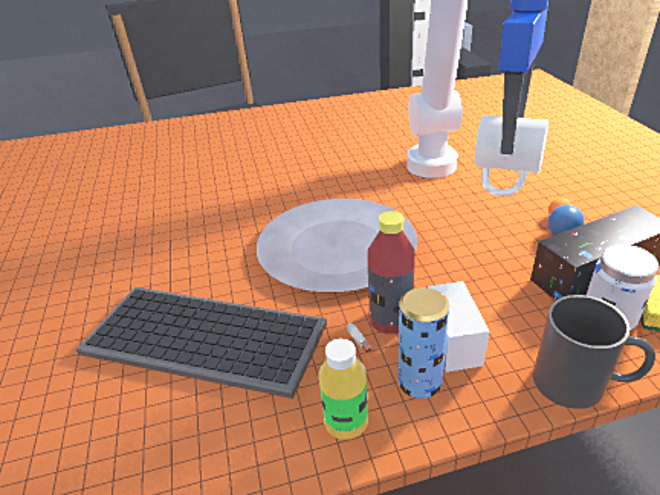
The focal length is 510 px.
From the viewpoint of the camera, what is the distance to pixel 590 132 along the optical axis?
1.147m

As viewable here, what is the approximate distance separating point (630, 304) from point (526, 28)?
1.167 ft

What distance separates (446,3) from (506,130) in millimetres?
307

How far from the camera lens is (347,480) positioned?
20.30 inches

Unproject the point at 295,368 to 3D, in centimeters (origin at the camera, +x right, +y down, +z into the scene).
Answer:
(-4.2, 15.0, 62.5)

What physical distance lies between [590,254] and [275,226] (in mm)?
498

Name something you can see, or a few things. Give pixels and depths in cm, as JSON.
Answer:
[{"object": "bottle", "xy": [344, 390], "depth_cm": 50.7}, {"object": "ball", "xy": [564, 219], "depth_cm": 78.9}, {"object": "keyboard", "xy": [208, 341], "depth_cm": 67.2}]

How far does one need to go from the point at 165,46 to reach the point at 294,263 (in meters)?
1.314

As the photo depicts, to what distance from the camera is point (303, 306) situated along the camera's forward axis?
2.422 feet

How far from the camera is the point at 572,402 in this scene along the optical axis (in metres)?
0.555

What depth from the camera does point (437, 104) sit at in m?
0.939

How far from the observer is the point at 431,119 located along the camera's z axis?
952mm

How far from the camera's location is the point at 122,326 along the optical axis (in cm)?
70.8

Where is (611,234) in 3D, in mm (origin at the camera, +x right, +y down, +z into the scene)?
(403, -19, 705)

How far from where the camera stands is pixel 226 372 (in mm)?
629

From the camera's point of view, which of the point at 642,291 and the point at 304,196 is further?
the point at 304,196
